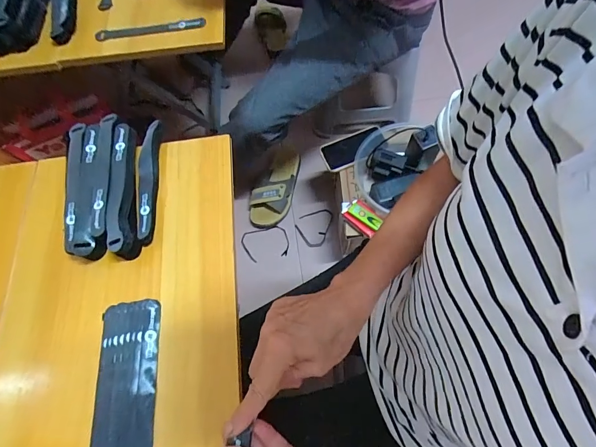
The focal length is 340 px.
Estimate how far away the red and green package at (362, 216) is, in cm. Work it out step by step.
Opposite edges: (343, 205), (373, 234)
Actual size across the view ≈ 9.5 cm
Size in pixels = √((373 − 343)² + (234 − 205)²) = 42 px
Depth = focal length × actual size / size in pixels = 340 × 9.5 / 42 = 76.9 cm
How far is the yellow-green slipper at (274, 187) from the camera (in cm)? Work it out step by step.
Opposite edges: (284, 145), (263, 228)
Actual size across the view ≈ 24.5 cm
Size in pixels = √((284 − 263)² + (228 − 145)²) = 86 px
Depth = focal length × actual size / size in pixels = 340 × 24.5 / 86 = 96.9 cm
